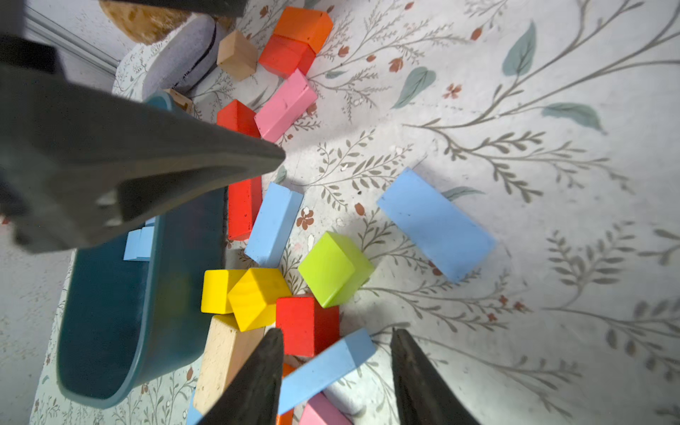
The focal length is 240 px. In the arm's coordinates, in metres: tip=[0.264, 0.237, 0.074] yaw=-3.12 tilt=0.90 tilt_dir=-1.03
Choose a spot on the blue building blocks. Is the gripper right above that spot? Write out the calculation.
Blue building blocks: at (436, 224)
Spot straight below the gripper: (391, 323)
Error right in the image: about 0.033 m
Error up in the image: about 0.050 m
Image right, in the arm's axes = (cos(yaw), sin(yaw)) = (cos(-3.12), sin(-3.12)) = (-1.000, -0.022)
Image up, in the arm's axes = (-sin(yaw), cos(yaw)) = (0.022, -1.000)
Move = error right * image right + error up * image up = 0.033 * (-1.000, -0.022) + 0.050 * (0.022, -1.000) = (-0.032, -0.051) m
New position = tip + move = (0.264, 0.237) + (-0.032, -0.051) = (0.232, 0.186) m
Length of the move = sqrt((-0.032)^2 + (-0.051)^2) = 0.060 m
Lined up (within 0.02 m)? 0.060 >= 0.02, so no
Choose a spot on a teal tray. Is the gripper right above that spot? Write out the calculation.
Teal tray: at (103, 323)
Spot straight below the gripper: (391, 323)
Error right in the image: about -0.293 m
Error up in the image: about -0.020 m
Image right, in the arm's axes = (cos(yaw), sin(yaw)) = (cos(-3.12), sin(-3.12)) = (-1.000, -0.022)
Image up, in the arm's axes = (-sin(yaw), cos(yaw)) = (0.022, -1.000)
Move = error right * image right + error up * image up = -0.293 * (-1.000, -0.022) + (-0.020) * (0.022, -1.000) = (0.293, 0.026) m
New position = tip + move = (0.264, 0.237) + (0.293, 0.026) = (0.557, 0.263) m
Length of the move = sqrt(0.293^2 + 0.026^2) = 0.294 m
Lined up (within 0.02 m)? 0.294 >= 0.02, so no
